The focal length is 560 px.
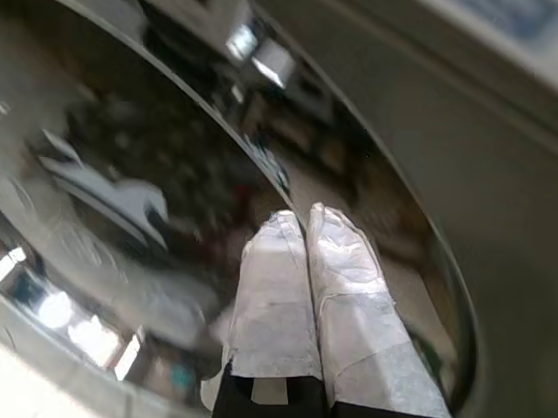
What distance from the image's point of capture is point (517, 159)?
161mm

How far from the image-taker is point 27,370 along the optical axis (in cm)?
86.0

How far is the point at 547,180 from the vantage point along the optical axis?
162 mm

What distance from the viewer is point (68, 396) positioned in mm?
860

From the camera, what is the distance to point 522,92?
14.4 centimetres

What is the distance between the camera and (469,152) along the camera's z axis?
0.553 ft

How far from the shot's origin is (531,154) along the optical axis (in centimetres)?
15.8

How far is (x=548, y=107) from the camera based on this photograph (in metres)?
0.144
